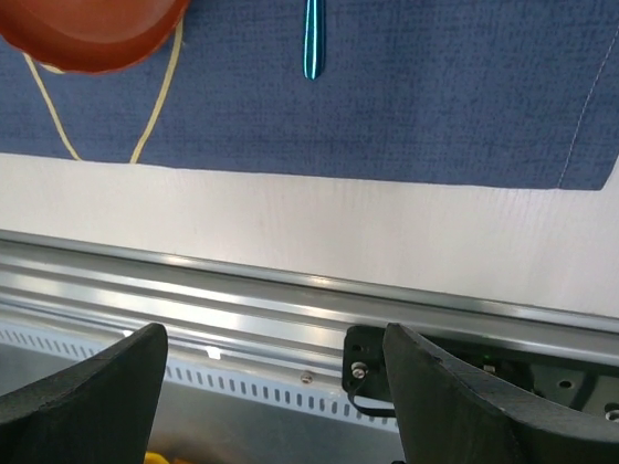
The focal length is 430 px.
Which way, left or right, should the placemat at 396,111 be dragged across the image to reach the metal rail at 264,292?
left
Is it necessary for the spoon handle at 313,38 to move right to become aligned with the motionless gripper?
no
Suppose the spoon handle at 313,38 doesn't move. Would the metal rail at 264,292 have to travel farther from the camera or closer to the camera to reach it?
closer
